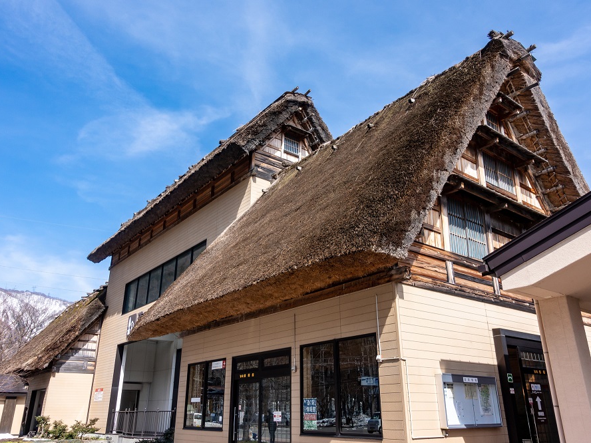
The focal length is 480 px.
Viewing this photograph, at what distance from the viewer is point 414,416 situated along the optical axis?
20.9ft

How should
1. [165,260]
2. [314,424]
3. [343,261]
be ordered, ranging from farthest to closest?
1. [165,260]
2. [314,424]
3. [343,261]

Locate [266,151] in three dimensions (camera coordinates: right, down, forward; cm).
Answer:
(-82, -196, 1345)

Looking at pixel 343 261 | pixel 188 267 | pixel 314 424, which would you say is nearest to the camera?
pixel 343 261

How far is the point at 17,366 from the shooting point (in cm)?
1758

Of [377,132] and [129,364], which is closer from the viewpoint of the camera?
[377,132]

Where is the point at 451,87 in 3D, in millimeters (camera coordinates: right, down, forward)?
(2611, -2245, 8019)

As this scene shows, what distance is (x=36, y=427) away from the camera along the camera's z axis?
709 inches

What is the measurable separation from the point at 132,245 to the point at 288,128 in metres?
8.22

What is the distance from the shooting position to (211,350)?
10.9 m

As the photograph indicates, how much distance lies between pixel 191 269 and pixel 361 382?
19.5ft

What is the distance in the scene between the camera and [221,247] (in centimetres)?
1119

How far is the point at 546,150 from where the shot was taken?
1039 centimetres

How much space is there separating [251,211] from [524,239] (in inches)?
315

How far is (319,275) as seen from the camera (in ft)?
22.8

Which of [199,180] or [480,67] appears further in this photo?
[199,180]

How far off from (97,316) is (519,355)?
49.8 ft

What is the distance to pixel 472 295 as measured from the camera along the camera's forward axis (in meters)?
8.14

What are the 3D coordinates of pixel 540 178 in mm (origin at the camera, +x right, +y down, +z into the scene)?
(5602, -984, 10985)

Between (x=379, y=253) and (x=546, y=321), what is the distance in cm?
196

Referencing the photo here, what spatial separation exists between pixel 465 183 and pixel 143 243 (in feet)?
41.0

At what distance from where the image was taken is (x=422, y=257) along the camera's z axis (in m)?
7.58
